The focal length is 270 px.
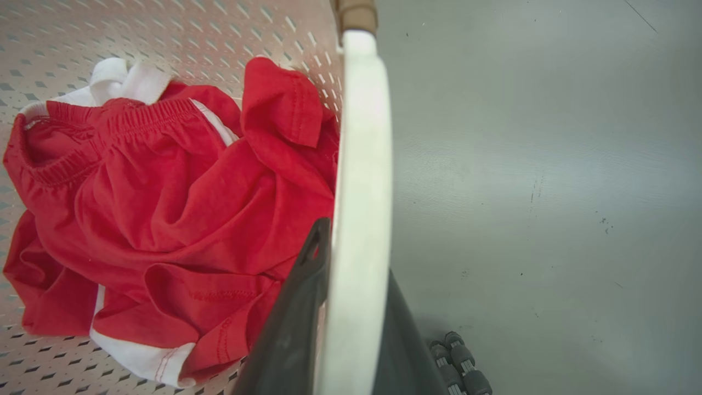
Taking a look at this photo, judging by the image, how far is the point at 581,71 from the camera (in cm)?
31.1

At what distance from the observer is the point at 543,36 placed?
1.030 ft
